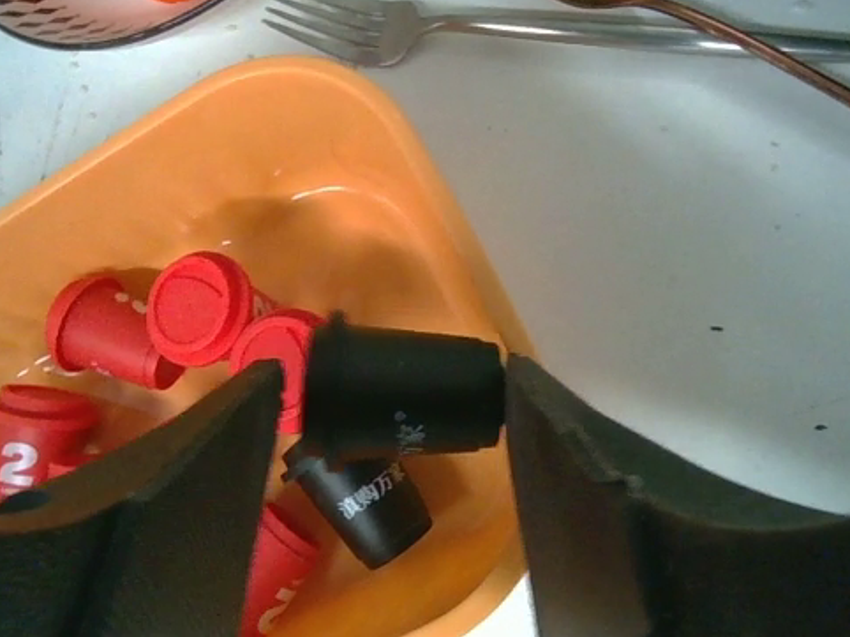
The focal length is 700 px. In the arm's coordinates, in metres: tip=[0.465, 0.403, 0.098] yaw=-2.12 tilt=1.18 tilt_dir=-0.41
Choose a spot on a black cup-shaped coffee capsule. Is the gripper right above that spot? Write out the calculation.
Black cup-shaped coffee capsule: pixel (388, 392)
Going straight down, the gripper lands at: (364, 379)
Error right in the image ≈ 0.008 m
Error up in the image ≈ -0.003 m
Image right, in the arm's axes = (cos(yaw), sin(yaw)) = (cos(-2.12), sin(-2.12)) = (-0.522, -0.853)
Image up, in the arm's axes = (-sin(yaw), cos(yaw)) = (0.853, -0.522)
Move = error right · image right + error up · image up = 0.008 · (-0.522, -0.853) + (-0.003) · (0.853, -0.522) = (-0.007, -0.005) m
Target = tip + move = (0.465, 0.403) + (-0.007, -0.005) = (0.458, 0.398) m
Distance to move = √((-0.007)² + (-0.005)²) = 0.009 m
Lined up (within 0.02 m)? 0.009 < 0.02, so yes
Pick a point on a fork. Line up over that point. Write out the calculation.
Fork: pixel (364, 30)
Going straight down, the gripper lands at: (364, 379)
Error right in the image ≈ -0.028 m
Error up in the image ≈ 0.145 m
Image right, in the arm's axes = (cos(yaw), sin(yaw)) = (cos(-2.12), sin(-2.12)) = (-0.522, -0.853)
Image up, in the arm's axes = (-sin(yaw), cos(yaw)) = (0.853, -0.522)
Move = error right · image right + error up · image up = -0.028 · (-0.522, -0.853) + 0.145 · (0.853, -0.522) = (0.138, -0.052) m
Target = tip + move = (0.465, 0.403) + (0.138, -0.052) = (0.603, 0.351) m
Distance to move = √(0.138² + (-0.052)²) = 0.147 m
Lined up to begin with (within 0.02 m)? 0.147 ≥ 0.02, so no
